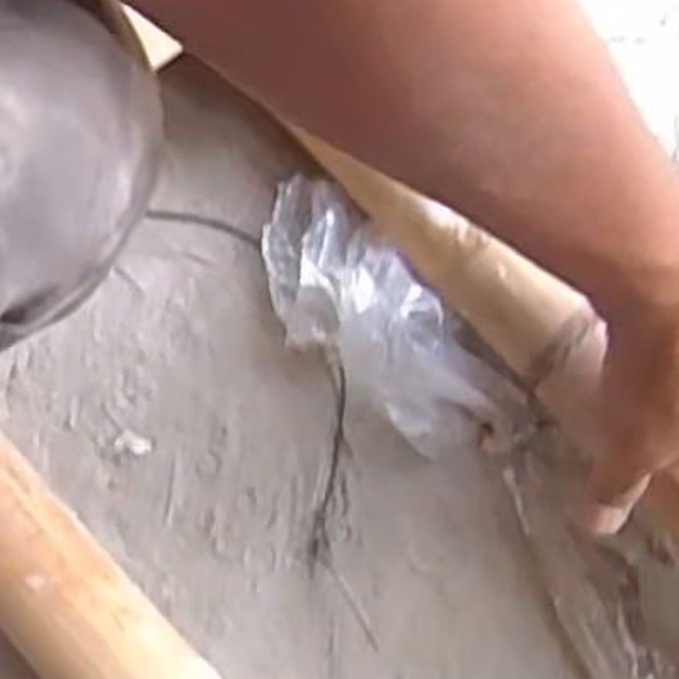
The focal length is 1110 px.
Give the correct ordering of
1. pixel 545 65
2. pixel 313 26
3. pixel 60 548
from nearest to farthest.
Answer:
pixel 313 26, pixel 545 65, pixel 60 548

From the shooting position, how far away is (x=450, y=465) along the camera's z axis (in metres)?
0.60

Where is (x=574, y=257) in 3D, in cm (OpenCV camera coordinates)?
(7.7, -2.7, 36.5)

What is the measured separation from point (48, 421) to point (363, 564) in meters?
0.19

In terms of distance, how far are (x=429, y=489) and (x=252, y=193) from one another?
0.632 feet

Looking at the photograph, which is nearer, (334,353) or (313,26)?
(313,26)

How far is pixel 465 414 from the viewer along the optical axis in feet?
1.95

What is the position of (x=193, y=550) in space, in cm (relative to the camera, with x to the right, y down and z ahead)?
(-7.8, 11.3, 58.4)

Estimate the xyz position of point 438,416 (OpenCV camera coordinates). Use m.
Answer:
(0.052, 0.041, 0.586)

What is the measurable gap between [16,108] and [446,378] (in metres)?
0.34

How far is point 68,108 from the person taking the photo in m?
0.27

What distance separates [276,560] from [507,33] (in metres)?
0.37

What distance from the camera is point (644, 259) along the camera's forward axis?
0.36 m

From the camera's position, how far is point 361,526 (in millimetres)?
592

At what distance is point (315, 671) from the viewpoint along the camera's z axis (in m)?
0.56

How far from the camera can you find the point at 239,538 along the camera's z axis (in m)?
0.59

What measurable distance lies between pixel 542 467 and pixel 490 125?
0.33m

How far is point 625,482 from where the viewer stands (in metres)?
0.47

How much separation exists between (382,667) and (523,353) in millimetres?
177

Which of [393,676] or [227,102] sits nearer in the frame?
[393,676]

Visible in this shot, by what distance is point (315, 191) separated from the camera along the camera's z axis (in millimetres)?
604

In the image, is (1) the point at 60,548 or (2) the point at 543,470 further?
(2) the point at 543,470

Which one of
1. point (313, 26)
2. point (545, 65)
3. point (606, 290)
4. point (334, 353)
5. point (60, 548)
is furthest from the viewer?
point (334, 353)
